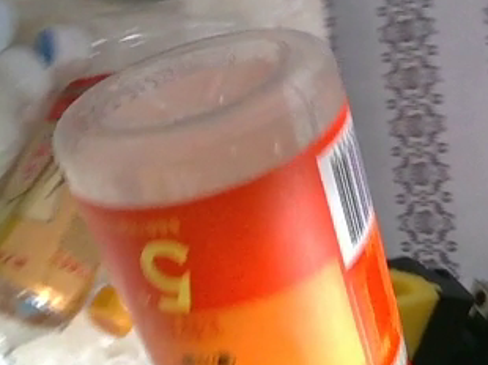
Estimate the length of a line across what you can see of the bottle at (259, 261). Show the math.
Actual size: about 5.1 cm
Endpoints: (132, 316), (373, 214)
Size in pixels = sqrt((373 - 132)^2 + (316 - 214)^2) = 262 px
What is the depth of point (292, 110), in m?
0.107
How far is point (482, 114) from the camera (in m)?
0.725
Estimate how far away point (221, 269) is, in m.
0.107
